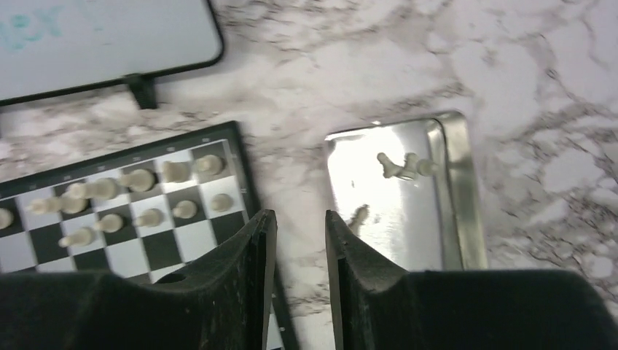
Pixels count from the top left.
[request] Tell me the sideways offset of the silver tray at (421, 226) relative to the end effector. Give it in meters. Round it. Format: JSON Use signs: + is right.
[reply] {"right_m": 0.11}
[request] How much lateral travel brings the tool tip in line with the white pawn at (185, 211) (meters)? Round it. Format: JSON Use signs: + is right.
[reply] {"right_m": -0.10}
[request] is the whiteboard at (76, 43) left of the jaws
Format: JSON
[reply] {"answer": true}
